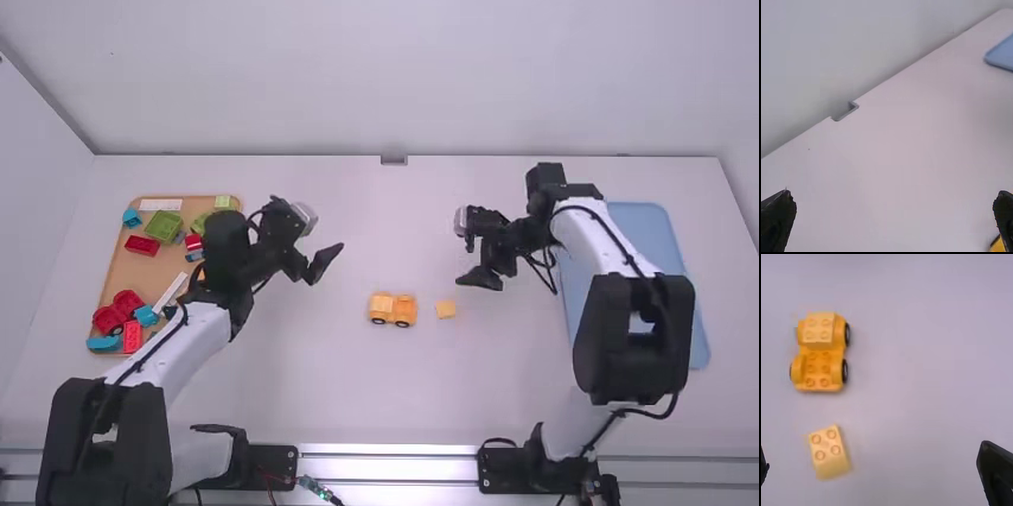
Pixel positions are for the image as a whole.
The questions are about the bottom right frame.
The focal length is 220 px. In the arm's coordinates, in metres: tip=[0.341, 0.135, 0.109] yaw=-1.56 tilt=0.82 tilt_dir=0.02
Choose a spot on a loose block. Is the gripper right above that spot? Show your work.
Loose block: pixel (829, 454)
Where the gripper would land: (873, 457)
Offset right in the image ≈ -0.044 m
Offset up in the image ≈ 0.002 m
Image right, in the arm's axes = (cos(yaw), sin(yaw)) = (cos(-1.56), sin(-1.56)) = (0.011, -1.000)
Image up, in the arm's axes = (-sin(yaw), cos(yaw)) = (1.000, 0.011)
Move = offset right × image right + offset up × image up = -0.044 × (0.011, -1.000) + 0.002 × (1.000, 0.011) = (0.002, 0.044) m
Goal = tip + move = (0.341, 0.135) + (0.002, 0.044) = (0.343, 0.179) m
Length of the move = √(0.002² + 0.044²) = 0.044 m
Lined up (within 0.02 m)? 0.044 ≥ 0.02, so no
